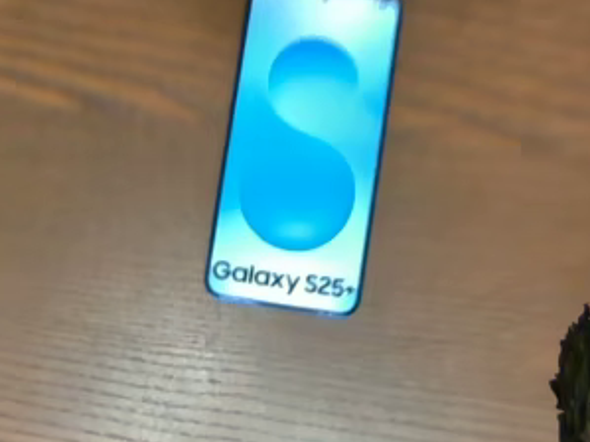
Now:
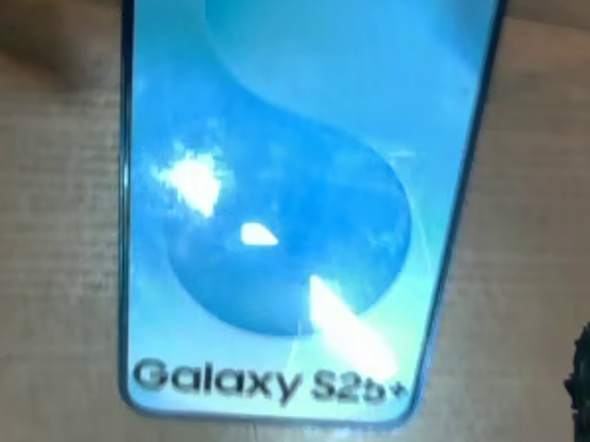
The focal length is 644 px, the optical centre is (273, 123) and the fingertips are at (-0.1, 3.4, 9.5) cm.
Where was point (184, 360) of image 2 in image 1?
[240, 263]
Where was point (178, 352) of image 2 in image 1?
[238, 258]
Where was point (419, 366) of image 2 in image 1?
[360, 275]
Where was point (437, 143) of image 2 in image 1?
[364, 150]
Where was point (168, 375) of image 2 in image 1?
[231, 272]
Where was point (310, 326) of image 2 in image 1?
[305, 246]
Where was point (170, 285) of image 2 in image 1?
[239, 217]
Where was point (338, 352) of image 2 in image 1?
[319, 263]
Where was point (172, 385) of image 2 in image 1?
[232, 278]
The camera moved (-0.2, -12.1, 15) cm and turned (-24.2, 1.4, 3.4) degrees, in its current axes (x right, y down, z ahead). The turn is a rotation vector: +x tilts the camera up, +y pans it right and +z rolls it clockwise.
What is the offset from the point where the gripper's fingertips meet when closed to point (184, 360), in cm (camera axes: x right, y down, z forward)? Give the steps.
Match in image 1: (240, 263)
Lens distortion: small
With the camera's turn undone = (240, 263) rotated by (24.2, -1.4, -3.4) degrees = (224, -11)
Shift in y = -11 - 360 = -371 px
Pixels from centre = -11 - 123 = -134 px
Depth = (focal length * move down - pixels from centre * move ahead) / shift = (644 * (-12.1) - (-134) * 15) / (-371) = (-7792.4 - (-2010)) / (-371) = -5782.4 / (-371) = 15.6 cm
Right of the camera = (x - centre x) * depth / focal length = (184 - 273) * 15.6 / 644 = -2.2 cm
Down from the camera = (y - centre y) * depth / focal length = (360 - 123) * 15.6 / 644 = 5.7 cm
From the fingertips = (right, down, depth) - fingertips = (-2.2, 5.7, 15.6) - (-0.1, 3.4, 9.5) = (-2.1, 2.3, 6.1) cm
If I closed now, would that point be between the fingertips? no
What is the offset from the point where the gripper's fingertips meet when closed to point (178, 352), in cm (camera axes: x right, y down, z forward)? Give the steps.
Match in image 1: (238, 258)
Lens distortion: small
With the camera's turn undone = (238, 258) rotated by (24.2, -1.4, -3.4) degrees = (222, -16)
Shift in y = -16 - 352 = -368 px
Pixels from centre = -16 - 123 = -139 px
Depth = (focal length * move down - pixels from centre * move ahead) / shift = (644 * (-12.1) - (-139) * 15) / (-368) = (-7792.4 - (-2085)) / (-368) = -5707.4 / (-368) = 15.5 cm
Right of the camera = (x - centre x) * depth / focal length = (178 - 273) * 15.5 / 644 = -2.3 cm
Down from the camera = (y - centre y) * depth / focal length = (352 - 123) * 15.5 / 644 = 5.5 cm
From the fingertips = (right, down, depth) - fingertips = (-2.3, 5.5, 15.5) - (-0.1, 3.4, 9.5) = (-2.2, 2.1, 6.0) cm
If I closed now, would that point be between the fingertips? no
